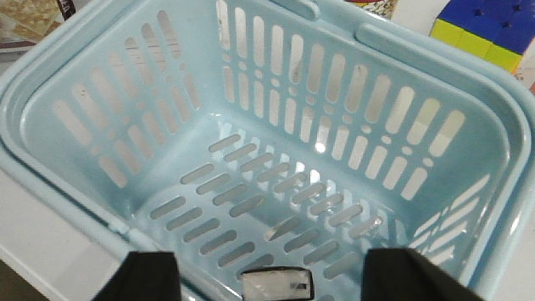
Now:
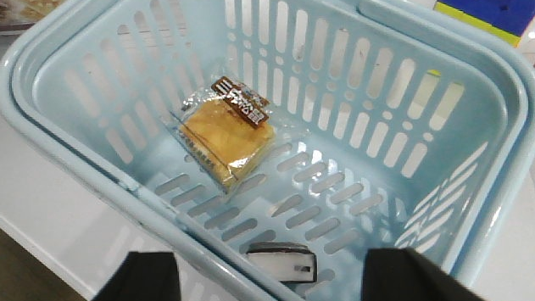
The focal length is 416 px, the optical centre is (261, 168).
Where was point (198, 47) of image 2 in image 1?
[193, 68]
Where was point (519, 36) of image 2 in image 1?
[521, 54]
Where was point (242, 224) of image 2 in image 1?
[240, 248]
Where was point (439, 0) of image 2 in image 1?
[439, 17]
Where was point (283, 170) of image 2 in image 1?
[281, 192]
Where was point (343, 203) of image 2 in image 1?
[342, 226]
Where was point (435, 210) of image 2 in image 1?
[436, 241]
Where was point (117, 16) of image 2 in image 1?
[107, 44]
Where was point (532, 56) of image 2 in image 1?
[532, 71]
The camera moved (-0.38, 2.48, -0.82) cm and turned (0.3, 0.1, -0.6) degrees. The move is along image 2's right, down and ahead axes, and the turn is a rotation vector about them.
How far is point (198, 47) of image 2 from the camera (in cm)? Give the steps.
In image 1: (193, 68)
Lens distortion: small
Without the rotation = (193, 68) rotated by (-0.3, -0.1, 0.6) degrees = (193, 70)
Disparity in y = 70 − 47 = 23 px
Pixels from centre = 70 − 168 = -98 px
Depth = (focal length × move down − pixels from centre × move ahead) ÷ disparity = (416 × 2.48 − (-98) × (-0.82)) ÷ 23 = (1031.68 − 80.36) ÷ 23 = 951.32 ÷ 23 = 41.4 cm
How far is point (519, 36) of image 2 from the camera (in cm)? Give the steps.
In image 1: (521, 54)
Lens distortion: small
Without the rotation = (521, 54) rotated by (-0.3, -0.1, 0.6) degrees = (521, 59)
Disparity in y = 59 − 36 = 23 px
Pixels from centre = 59 − 168 = -109 px
Depth = (focal length × move down − pixels from centre × move ahead) ÷ disparity = (416 × 2.48 − (-109) × (-0.82)) ÷ 23 = (1031.68 − 89.38) ÷ 23 = 942.3 ÷ 23 = 41.0 cm
